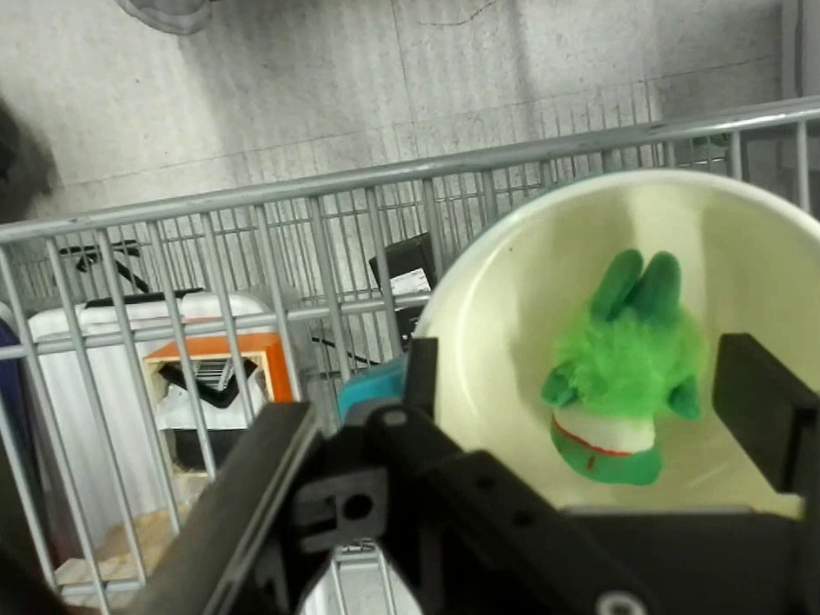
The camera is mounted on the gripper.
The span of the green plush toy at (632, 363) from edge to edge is 1.8 inches.
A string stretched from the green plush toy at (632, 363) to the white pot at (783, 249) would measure 2.0 inches.
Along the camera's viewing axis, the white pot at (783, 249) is 6.9 inches out.
